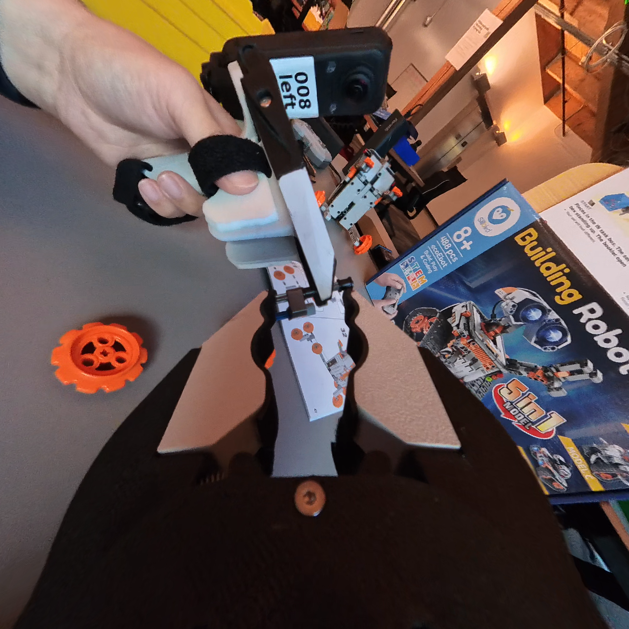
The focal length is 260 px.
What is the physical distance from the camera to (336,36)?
16.8cm

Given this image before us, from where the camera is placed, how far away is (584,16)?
3.548m

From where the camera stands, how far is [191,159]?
0.419 ft

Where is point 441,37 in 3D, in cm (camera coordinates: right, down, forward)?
(233.3, -510.9, 486.2)

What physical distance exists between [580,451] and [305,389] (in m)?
0.263

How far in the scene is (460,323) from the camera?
0.329 m

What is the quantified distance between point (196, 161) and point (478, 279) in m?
0.322

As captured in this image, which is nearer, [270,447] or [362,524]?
[362,524]

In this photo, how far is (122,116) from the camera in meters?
0.141

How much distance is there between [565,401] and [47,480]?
38.7 centimetres

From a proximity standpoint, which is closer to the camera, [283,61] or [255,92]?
[255,92]

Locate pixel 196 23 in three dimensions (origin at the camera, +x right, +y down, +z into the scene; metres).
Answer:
(-0.144, -0.355, 0.322)

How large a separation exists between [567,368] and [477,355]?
7.7 centimetres

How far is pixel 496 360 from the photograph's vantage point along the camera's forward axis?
29.8cm

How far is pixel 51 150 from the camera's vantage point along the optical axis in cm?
19.2

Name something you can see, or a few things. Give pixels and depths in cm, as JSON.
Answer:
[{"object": "built model", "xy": [360, 194], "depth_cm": 45.0}, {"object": "thin black axle", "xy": [343, 283], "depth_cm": 14.2}, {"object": "blue kit box", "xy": [510, 323], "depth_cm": 29.3}, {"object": "small grey connector", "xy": [299, 306], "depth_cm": 13.8}, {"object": "orange toothed wheel", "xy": [100, 357], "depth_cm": 13.9}]

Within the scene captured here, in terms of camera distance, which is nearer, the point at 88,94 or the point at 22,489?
the point at 22,489

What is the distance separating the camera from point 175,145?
16.7cm
